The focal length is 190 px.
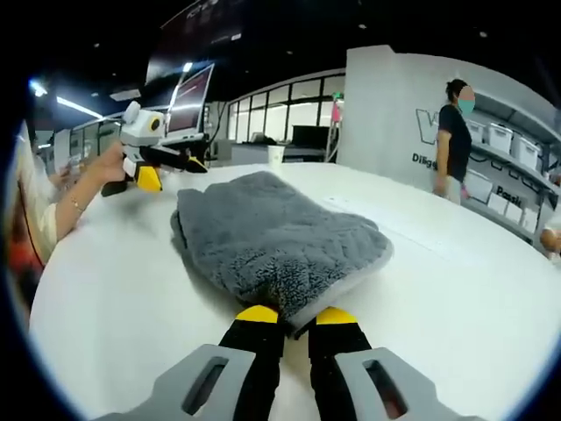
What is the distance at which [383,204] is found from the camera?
41.2 cm

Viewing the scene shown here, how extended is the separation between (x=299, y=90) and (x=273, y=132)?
1339mm

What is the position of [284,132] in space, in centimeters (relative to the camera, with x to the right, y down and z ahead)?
(-16.0, -216.4, 427.2)

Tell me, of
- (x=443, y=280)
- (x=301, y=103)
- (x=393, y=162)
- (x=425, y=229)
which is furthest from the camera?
(x=301, y=103)

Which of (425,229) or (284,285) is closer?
(284,285)

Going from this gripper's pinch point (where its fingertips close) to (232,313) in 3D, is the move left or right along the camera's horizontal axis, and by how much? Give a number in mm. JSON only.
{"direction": "left", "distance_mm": 56}

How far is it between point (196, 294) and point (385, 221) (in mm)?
321

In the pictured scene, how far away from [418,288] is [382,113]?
2721mm

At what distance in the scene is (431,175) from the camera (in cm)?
186.0

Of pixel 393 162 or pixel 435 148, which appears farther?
pixel 393 162

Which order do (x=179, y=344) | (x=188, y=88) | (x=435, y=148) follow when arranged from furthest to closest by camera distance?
(x=435, y=148) > (x=188, y=88) > (x=179, y=344)

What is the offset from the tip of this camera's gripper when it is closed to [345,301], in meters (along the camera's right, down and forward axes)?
(0.036, 0.016, 0.016)

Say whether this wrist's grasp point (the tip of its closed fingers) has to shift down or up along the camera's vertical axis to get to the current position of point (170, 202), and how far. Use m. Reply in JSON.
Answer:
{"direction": "up", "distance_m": 0.089}

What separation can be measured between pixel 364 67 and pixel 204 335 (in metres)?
3.220

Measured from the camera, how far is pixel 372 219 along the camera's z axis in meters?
0.315

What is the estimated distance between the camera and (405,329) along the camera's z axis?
0.362 ft

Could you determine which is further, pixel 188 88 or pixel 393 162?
pixel 393 162

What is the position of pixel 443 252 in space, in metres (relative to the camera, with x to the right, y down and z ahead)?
(0.246, 0.054, 0.222)

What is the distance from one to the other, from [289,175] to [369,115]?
7.801 feet

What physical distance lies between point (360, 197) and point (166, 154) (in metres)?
0.448

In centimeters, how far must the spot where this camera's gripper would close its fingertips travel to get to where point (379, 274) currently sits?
9.9

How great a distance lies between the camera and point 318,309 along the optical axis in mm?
86

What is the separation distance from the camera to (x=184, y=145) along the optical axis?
1.552 feet

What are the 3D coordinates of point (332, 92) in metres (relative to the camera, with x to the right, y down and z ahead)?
(0.858, -2.593, 3.100)

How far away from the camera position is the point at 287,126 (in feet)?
13.694

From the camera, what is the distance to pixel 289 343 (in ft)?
0.345

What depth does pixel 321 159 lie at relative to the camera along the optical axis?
8.878 ft
